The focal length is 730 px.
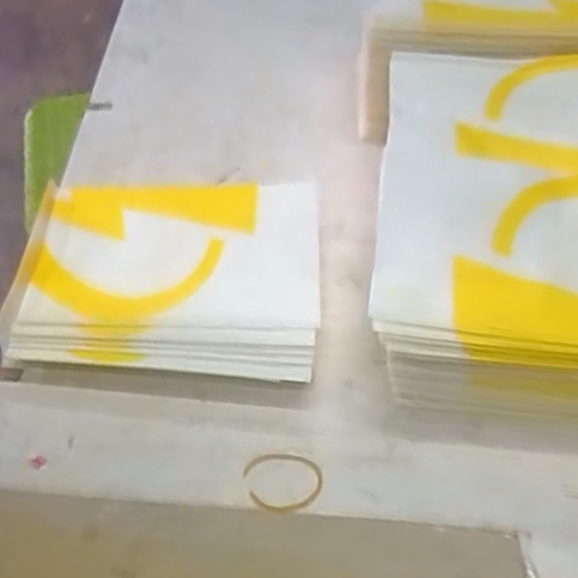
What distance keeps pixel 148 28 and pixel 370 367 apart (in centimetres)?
42.1

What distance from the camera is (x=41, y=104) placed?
97.3 cm

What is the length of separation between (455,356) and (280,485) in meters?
0.109

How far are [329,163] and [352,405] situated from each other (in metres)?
0.213

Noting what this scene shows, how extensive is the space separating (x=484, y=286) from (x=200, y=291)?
15.4 centimetres

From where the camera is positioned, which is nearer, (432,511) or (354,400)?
(432,511)

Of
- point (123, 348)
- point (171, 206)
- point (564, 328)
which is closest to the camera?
point (564, 328)

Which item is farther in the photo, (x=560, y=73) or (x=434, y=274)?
(x=560, y=73)

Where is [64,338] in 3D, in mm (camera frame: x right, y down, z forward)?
(-129, 28, 405)

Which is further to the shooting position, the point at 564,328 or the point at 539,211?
the point at 539,211

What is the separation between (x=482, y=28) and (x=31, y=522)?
409 millimetres

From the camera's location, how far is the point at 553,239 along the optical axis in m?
0.397

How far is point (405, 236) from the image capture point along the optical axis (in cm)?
39.4

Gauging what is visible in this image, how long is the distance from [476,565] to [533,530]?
34mm

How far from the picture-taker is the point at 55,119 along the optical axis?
3.124 ft

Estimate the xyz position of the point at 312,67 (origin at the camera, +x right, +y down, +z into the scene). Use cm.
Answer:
(1.8, -18.8, 62.8)

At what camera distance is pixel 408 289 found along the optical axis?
374 millimetres

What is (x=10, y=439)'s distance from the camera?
393mm

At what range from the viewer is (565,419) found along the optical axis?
15.62 inches

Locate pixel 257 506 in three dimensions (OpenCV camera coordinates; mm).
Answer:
(-17, 110, 373)

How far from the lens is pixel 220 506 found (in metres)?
0.372

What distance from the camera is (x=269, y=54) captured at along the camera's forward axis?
65.5cm

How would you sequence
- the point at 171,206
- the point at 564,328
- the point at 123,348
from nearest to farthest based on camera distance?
the point at 564,328 → the point at 123,348 → the point at 171,206
